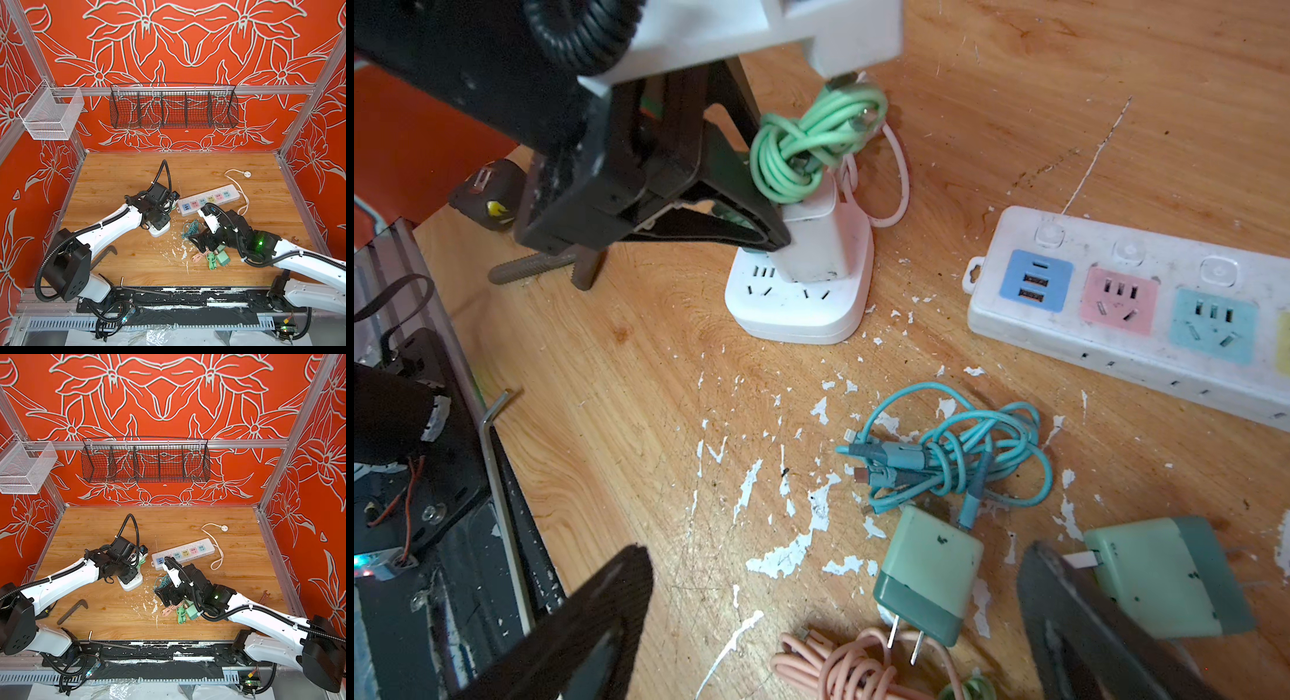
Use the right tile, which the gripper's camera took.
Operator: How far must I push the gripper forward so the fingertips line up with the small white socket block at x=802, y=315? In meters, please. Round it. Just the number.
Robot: 0.17
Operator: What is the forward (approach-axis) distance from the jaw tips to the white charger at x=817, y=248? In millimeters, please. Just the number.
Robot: 162
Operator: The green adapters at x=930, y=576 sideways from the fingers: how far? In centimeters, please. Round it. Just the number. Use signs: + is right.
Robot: 5
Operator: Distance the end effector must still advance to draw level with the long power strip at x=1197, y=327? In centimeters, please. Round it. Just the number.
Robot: 12
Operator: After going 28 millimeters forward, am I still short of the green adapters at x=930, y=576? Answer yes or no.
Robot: yes
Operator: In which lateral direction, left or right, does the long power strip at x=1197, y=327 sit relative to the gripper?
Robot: right
